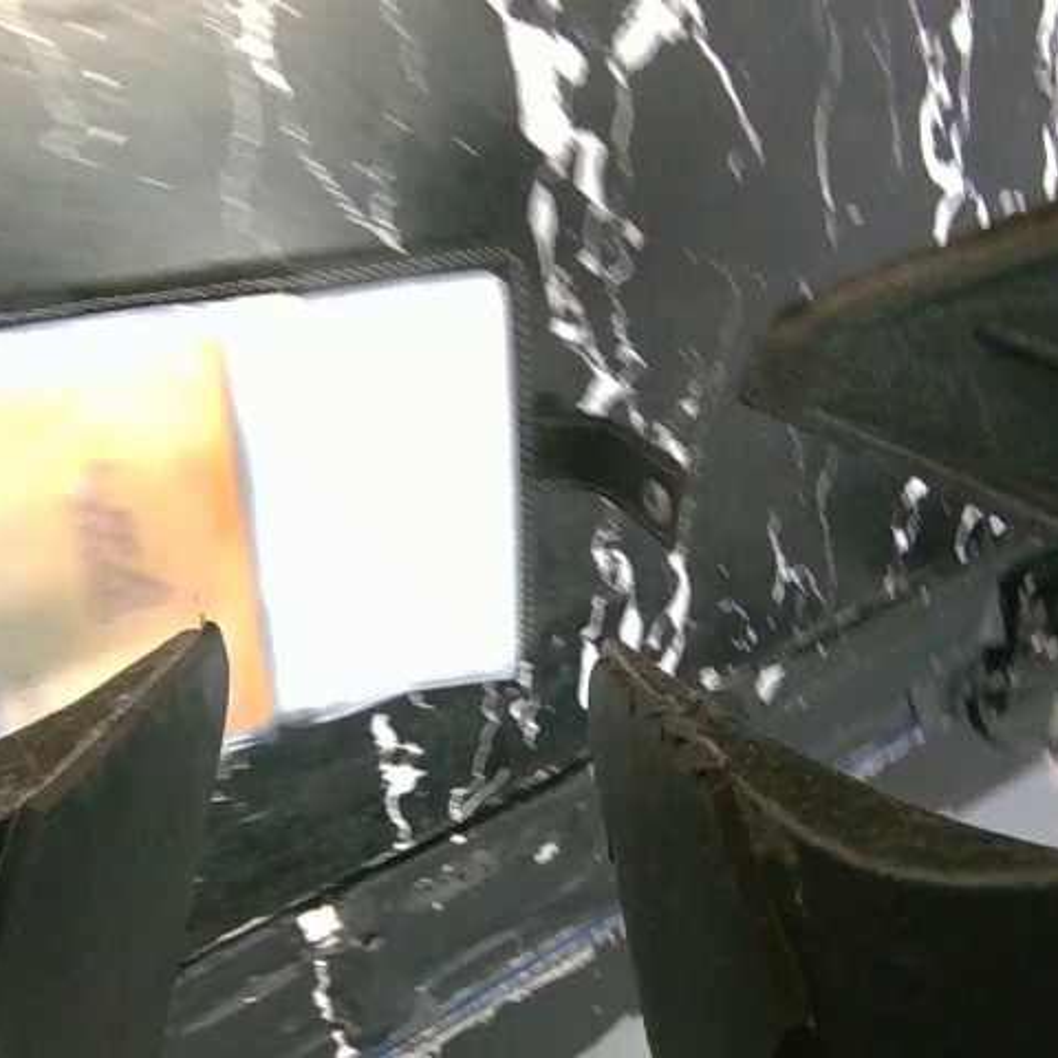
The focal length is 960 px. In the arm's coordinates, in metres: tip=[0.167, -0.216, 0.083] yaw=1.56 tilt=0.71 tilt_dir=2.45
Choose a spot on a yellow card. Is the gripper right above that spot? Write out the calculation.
Yellow card: pixel (78, 483)
Where the gripper would land: (259, 532)
Offset right in the picture: about -0.035 m
Offset up in the picture: about 0.017 m
Picture right, in the arm's axes = (cos(yaw), sin(yaw)) = (cos(1.56), sin(1.56)) = (0.011, 1.000)
Picture up, in the arm's axes = (-sin(yaw), cos(yaw)) = (-1.000, 0.011)
Move = offset right * picture right + offset up * picture up = -0.035 * (0.011, 1.000) + 0.017 * (-1.000, 0.011) = (-0.017, -0.035) m
New position = tip + move = (0.167, -0.216) + (-0.017, -0.035) = (0.150, -0.251) m
Distance to move = sqrt((-0.017)^2 + (-0.035)^2) = 0.039 m
Lined up (within 0.02 m)? 0.039 >= 0.02, so no
